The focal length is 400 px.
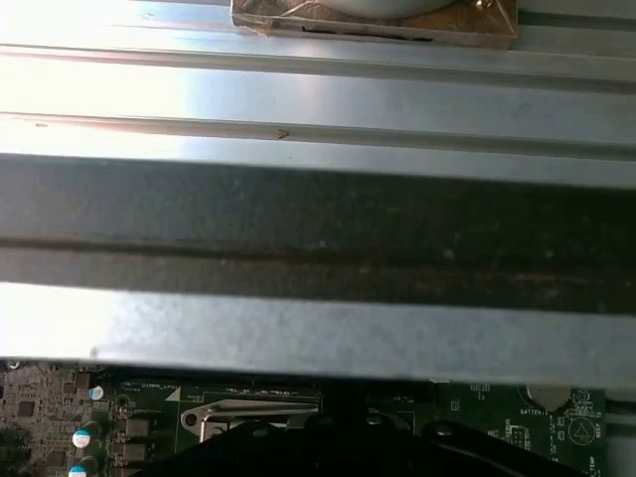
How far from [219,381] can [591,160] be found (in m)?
0.231

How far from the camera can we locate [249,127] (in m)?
0.220

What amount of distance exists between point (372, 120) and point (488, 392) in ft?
0.493

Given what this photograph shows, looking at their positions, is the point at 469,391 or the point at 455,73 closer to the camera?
the point at 469,391

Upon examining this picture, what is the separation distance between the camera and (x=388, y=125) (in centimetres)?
21.9

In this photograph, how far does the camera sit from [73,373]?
0.178 m

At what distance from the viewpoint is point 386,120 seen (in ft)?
0.721

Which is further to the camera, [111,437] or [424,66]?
[424,66]

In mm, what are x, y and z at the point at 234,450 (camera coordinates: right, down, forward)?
(-20, 51, 96)

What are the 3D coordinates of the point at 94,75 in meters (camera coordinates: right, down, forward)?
(-0.125, -0.095, 0.221)

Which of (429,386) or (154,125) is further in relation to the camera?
(154,125)

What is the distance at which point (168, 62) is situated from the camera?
22.3 cm

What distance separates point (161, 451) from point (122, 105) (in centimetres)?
18.0

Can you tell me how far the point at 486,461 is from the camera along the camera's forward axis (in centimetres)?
9.1

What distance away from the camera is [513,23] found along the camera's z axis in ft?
0.715

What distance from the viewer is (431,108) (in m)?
0.221

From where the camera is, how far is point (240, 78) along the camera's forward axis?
222 mm

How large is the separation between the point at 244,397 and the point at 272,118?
0.478 ft

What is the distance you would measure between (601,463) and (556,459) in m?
0.021

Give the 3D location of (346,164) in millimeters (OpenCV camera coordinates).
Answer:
(17, -43, 218)

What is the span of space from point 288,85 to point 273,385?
159 mm
